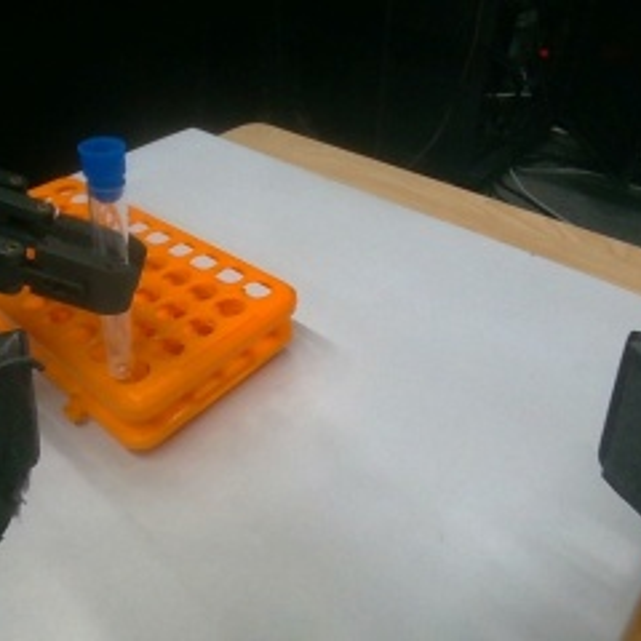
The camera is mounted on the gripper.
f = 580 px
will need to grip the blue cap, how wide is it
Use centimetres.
Approx. 1.5cm.
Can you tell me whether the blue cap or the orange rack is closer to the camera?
The blue cap.
